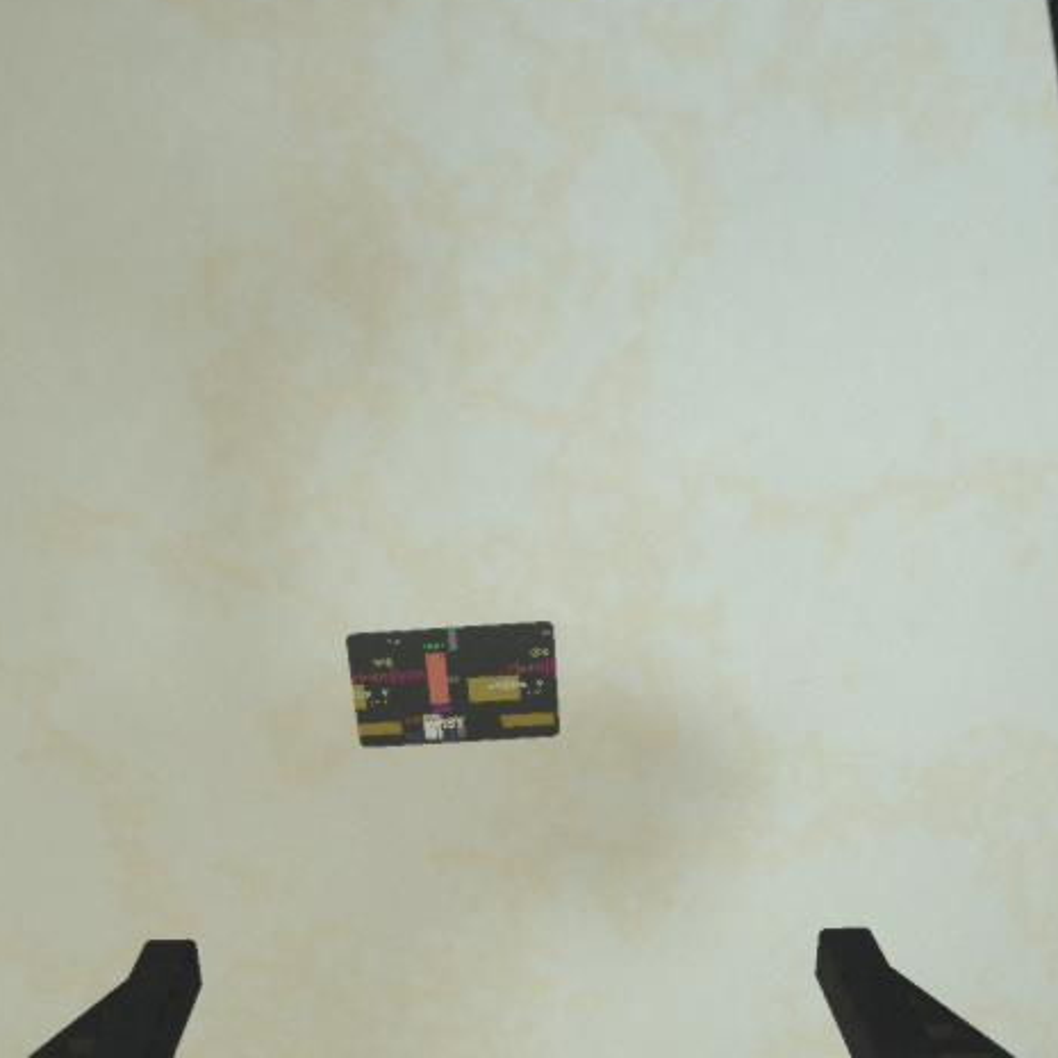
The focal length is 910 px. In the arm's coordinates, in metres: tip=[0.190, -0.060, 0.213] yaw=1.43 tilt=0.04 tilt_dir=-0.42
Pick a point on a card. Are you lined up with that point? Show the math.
Card: at (453, 683)
Spot straight below the gripper: (505, 534)
Error right in the picture ≈ -0.022 m
Error up in the picture ≈ -0.066 m
Picture right, in the arm's axes = (cos(yaw), sin(yaw)) = (cos(1.43), sin(1.43)) = (0.140, 0.990)
Picture up, in the arm's axes = (-sin(yaw), cos(yaw)) = (-0.990, 0.140)
Move = error right × picture right + error up × picture up = -0.022 × (0.140, 0.990) + (-0.066) × (-0.990, 0.140) = (0.062, -0.031) m
New position = tip + move = (0.190, -0.060) + (0.062, -0.031) = (0.252, -0.091) m
Length of the move = √(0.062² + (-0.031)²) = 0.069 m
Lined up (within 0.02 m)? 0.069 ≥ 0.02, so no
